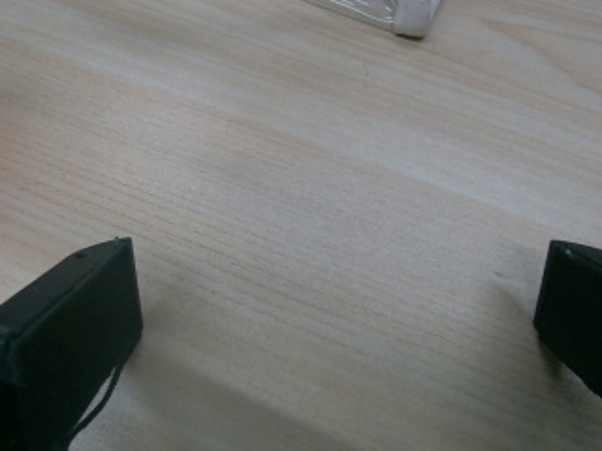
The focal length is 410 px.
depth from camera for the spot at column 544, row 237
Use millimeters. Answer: ~105 millimeters.
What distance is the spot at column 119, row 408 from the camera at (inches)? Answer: ~3.5 inches.
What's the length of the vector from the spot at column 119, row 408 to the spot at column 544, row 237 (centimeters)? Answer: ~11.1 centimeters.
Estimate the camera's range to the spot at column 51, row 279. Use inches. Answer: ~2.5 inches.
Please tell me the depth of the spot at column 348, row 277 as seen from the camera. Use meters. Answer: ~0.101 meters.
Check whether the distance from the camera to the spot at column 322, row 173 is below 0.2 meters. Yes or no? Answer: Yes.
